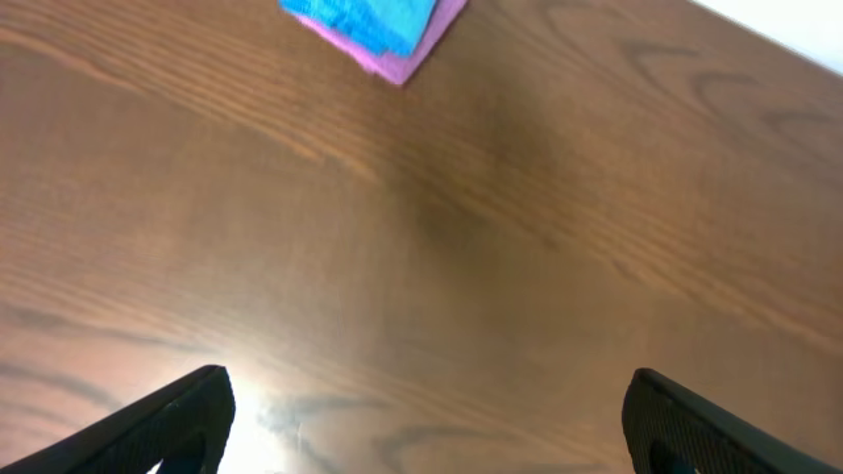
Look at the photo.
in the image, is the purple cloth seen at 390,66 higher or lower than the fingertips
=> Higher
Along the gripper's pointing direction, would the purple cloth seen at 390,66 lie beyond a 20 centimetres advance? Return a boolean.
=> True
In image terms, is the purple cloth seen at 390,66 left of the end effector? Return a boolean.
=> True
